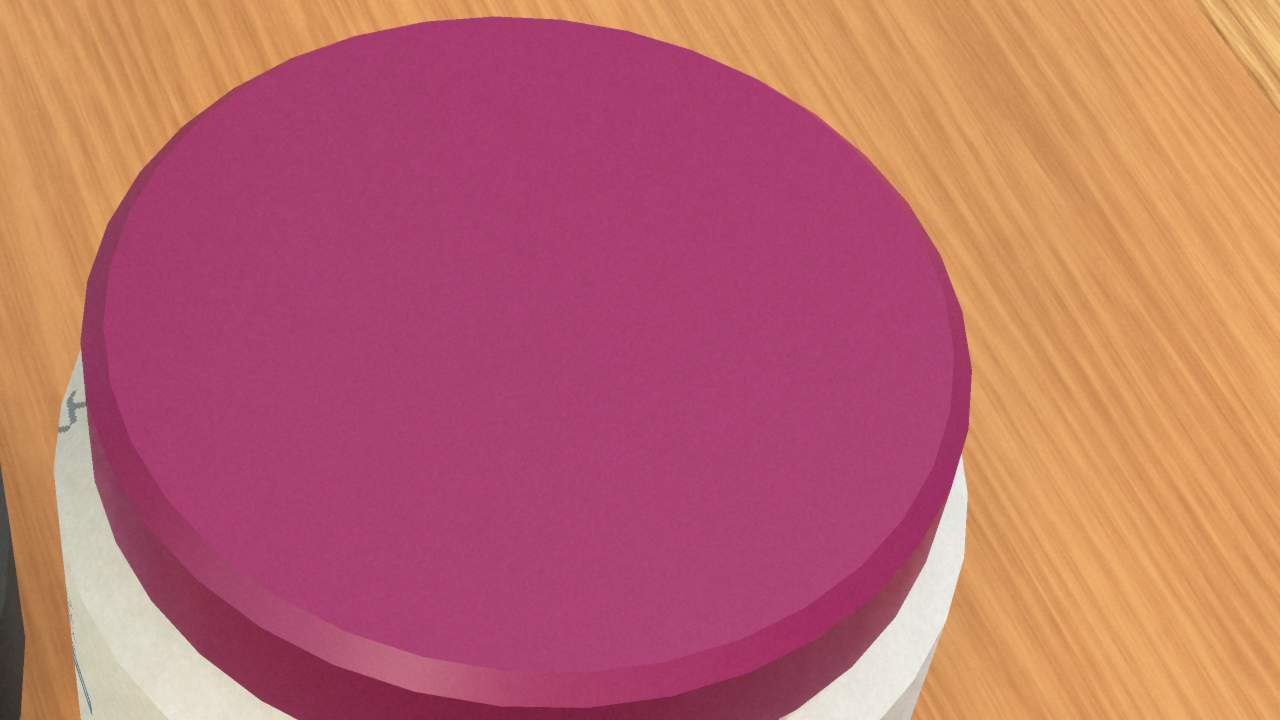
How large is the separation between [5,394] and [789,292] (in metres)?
0.192

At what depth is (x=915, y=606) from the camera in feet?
0.756

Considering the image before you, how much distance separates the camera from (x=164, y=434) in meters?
0.212

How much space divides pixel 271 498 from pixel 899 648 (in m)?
0.058

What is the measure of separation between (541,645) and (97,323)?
4.9 cm

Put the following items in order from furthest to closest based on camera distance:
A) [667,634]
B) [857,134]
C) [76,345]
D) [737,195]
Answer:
1. [857,134]
2. [76,345]
3. [737,195]
4. [667,634]

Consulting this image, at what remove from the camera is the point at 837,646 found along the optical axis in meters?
0.214

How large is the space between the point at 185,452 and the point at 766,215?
5.8 cm

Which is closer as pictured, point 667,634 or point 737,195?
point 667,634

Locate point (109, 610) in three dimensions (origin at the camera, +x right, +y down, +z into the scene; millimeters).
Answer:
(-46, 22, 223)

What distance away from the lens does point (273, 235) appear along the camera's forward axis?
22.7 centimetres

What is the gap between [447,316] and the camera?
22.3 centimetres

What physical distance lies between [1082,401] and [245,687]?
223mm

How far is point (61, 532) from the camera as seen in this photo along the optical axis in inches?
9.01

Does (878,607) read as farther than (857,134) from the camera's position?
No

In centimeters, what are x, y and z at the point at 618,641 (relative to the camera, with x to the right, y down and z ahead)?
(-0.2, 2.2, 20.4)

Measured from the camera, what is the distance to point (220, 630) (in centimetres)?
20.9

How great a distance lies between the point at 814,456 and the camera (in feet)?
0.715

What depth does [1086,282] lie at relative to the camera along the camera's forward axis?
42.5cm

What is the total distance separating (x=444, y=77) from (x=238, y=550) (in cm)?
5.7

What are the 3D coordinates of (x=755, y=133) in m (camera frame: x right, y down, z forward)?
(0.011, -0.021, 0.241)

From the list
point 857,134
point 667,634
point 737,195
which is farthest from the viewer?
point 857,134
